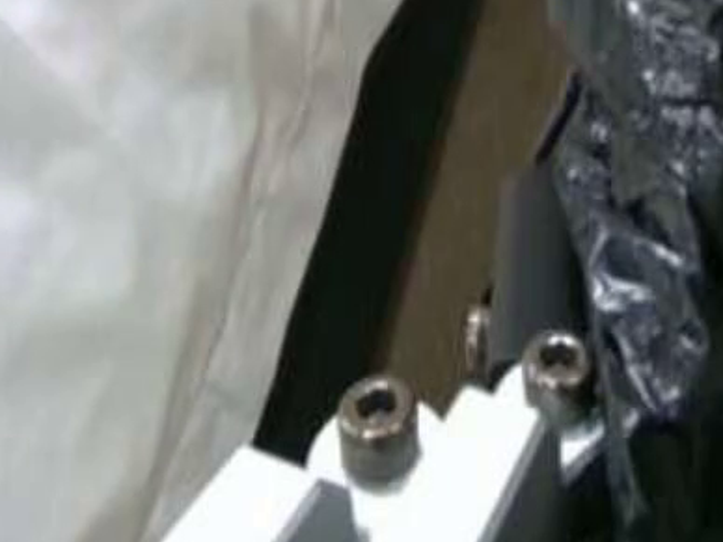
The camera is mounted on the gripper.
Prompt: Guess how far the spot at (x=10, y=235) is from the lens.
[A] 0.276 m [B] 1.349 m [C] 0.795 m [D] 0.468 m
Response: [A] 0.276 m

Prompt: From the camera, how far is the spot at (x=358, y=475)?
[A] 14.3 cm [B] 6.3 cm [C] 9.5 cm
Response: [C] 9.5 cm

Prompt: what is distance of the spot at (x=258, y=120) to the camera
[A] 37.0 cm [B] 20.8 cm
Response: [A] 37.0 cm

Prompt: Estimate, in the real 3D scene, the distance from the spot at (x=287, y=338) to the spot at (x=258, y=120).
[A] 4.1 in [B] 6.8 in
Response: [A] 4.1 in

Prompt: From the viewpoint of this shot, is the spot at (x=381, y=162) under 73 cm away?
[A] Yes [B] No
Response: [A] Yes

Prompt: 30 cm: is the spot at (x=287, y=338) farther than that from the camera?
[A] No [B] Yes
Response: [B] Yes

